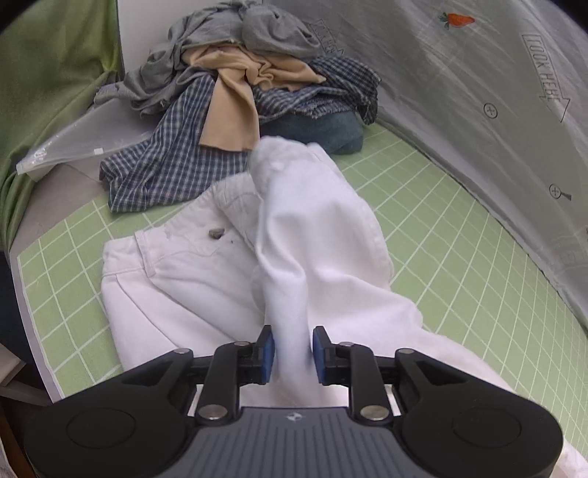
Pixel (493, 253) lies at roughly 36.6 cm from the camera.
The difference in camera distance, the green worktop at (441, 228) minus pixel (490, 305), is 5.7 cm.
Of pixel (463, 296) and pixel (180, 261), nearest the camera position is pixel (180, 261).
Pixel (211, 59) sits 29.0 cm from the camera.
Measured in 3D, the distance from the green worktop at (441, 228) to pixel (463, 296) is 11.1 cm.
